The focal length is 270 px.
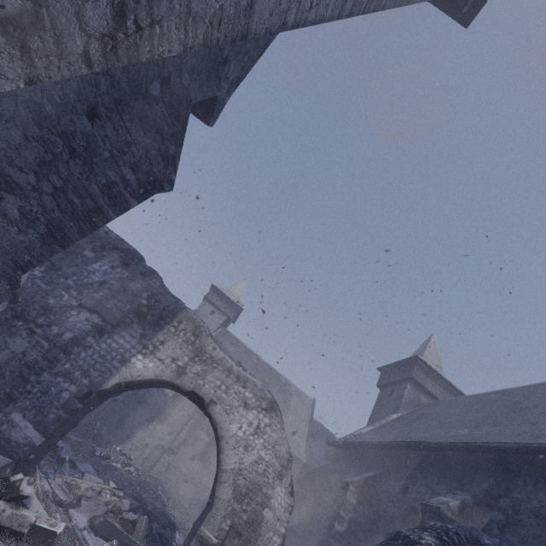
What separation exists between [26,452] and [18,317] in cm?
250

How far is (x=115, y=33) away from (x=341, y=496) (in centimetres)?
1383

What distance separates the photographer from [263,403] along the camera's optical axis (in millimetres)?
5625

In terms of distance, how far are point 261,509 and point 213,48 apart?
8.15 metres

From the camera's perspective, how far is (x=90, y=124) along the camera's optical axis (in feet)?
12.8

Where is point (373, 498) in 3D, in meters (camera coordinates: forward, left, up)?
(10.58, -3.88, -8.74)

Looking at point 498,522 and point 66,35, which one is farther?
point 498,522

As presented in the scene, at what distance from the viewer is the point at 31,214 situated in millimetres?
3545

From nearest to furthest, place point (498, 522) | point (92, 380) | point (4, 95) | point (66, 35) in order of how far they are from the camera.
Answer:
1. point (66, 35)
2. point (4, 95)
3. point (92, 380)
4. point (498, 522)

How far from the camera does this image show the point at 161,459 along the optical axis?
710 inches

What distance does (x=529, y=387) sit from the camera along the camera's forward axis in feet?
41.8

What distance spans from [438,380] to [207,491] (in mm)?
17963

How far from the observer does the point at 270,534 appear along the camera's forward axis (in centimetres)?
448

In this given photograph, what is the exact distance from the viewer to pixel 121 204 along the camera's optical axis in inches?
173

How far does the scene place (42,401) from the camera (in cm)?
476

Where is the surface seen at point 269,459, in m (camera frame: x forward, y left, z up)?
(5.08, 0.07, -3.47)

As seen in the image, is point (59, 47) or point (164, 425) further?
point (164, 425)

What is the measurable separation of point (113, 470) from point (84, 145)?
12289 mm

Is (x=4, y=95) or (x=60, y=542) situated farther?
(x=60, y=542)

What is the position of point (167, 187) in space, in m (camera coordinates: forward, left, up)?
(4.92, 1.90, 1.55)

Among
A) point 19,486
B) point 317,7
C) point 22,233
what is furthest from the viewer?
point 19,486

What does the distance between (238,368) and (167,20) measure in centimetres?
577

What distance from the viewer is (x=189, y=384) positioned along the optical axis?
5488 millimetres
